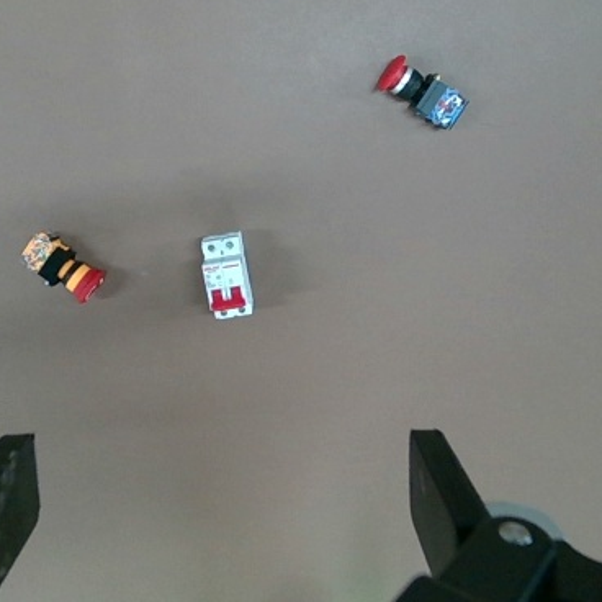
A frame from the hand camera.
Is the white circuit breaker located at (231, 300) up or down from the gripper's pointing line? Go down.
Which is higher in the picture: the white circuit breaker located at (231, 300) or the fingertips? In the picture, the white circuit breaker located at (231, 300) appears higher than the fingertips.
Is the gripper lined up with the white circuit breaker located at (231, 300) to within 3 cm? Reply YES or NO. NO
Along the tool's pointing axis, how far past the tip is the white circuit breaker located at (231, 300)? I'd say 16.0 in.
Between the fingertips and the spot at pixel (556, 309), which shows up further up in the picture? In the picture, the spot at pixel (556, 309) appears further up.
